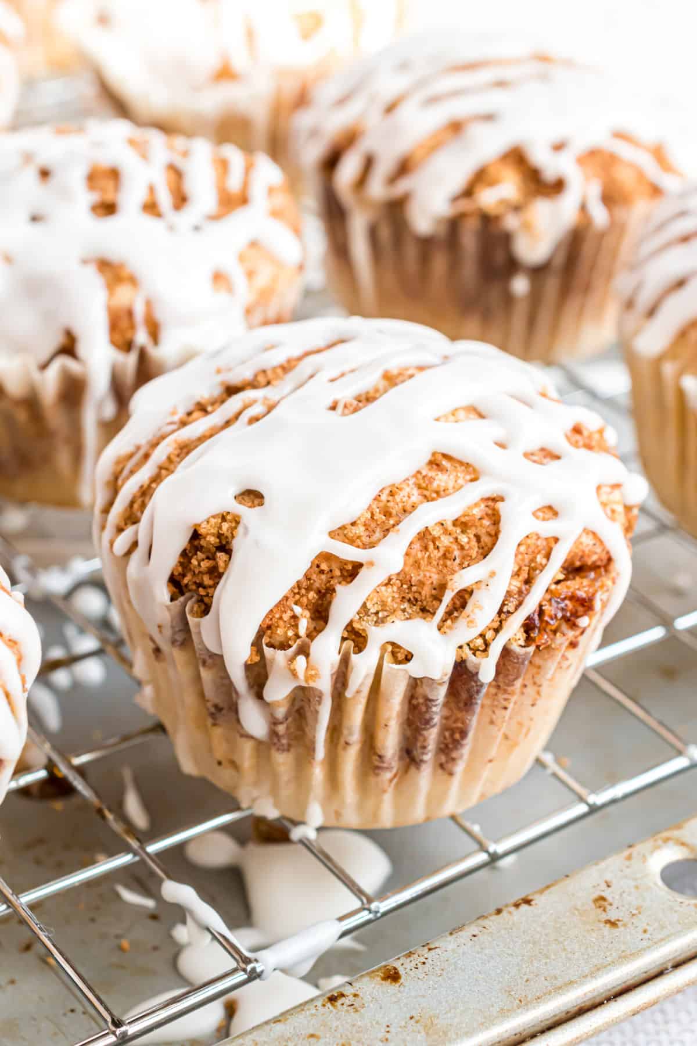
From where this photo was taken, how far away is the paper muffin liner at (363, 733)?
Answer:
About 28.0 centimeters
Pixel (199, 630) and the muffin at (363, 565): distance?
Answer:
About 2.5 centimeters
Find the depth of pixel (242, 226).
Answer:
About 35.2 centimeters
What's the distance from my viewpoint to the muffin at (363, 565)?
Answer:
About 26.8 centimeters
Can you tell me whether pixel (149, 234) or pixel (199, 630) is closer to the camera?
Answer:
Pixel (199, 630)
